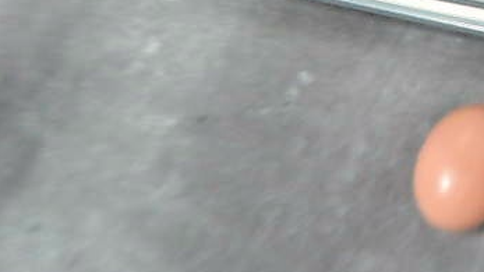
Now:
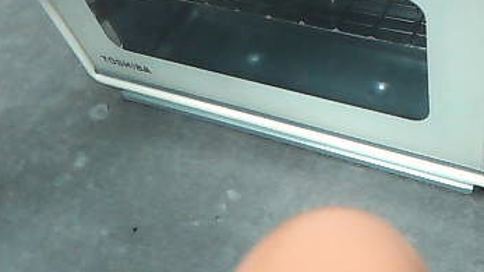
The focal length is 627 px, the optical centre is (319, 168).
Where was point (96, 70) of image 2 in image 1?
out of view
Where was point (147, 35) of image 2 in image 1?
out of view
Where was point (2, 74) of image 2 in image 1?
out of view
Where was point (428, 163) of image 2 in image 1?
out of view
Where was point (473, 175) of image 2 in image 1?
out of view
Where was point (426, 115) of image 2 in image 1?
out of view
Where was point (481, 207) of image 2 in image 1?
out of view
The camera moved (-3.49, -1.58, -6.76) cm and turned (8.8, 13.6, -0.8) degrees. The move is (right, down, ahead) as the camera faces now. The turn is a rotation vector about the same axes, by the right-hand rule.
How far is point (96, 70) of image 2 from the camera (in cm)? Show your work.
In image 1: out of view, so can't triangulate
Depth ~ 45.8 cm
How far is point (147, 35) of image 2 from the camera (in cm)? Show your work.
In image 1: out of view, so can't triangulate
Depth ~ 45.8 cm
